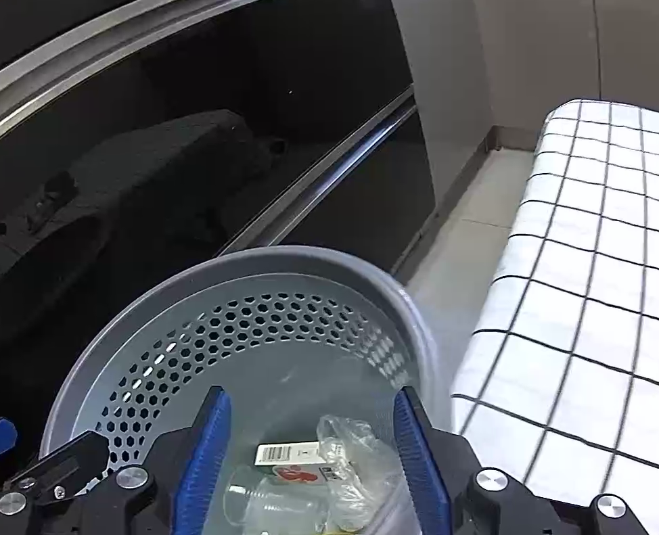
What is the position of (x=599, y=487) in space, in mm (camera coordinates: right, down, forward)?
(125, 96, 140)

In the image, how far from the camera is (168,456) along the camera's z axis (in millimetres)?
83

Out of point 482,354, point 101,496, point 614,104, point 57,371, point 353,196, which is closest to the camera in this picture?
point 101,496

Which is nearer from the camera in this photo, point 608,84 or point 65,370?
point 65,370

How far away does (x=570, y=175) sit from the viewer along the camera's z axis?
0.322m

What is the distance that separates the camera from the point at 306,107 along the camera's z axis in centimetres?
53.7

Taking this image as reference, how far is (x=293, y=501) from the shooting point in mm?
388

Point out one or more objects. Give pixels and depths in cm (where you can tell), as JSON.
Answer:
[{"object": "checked table", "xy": [648, 249], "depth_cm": 23.5}, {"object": "black glass door", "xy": [174, 147]}, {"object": "basket", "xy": [242, 262], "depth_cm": 31.4}]

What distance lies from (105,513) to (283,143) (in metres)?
0.505

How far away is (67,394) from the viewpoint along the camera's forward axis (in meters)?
0.248

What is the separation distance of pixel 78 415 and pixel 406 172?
0.708 m

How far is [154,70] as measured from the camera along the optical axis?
352 mm

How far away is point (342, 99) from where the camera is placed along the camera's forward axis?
59.5 centimetres

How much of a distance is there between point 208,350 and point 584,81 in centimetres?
117.4

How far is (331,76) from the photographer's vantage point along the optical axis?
1.852ft

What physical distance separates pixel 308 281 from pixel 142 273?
198mm

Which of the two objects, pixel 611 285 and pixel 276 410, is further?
pixel 276 410

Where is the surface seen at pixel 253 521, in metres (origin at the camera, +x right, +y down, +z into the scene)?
(-0.080, 0.271, 0.381)
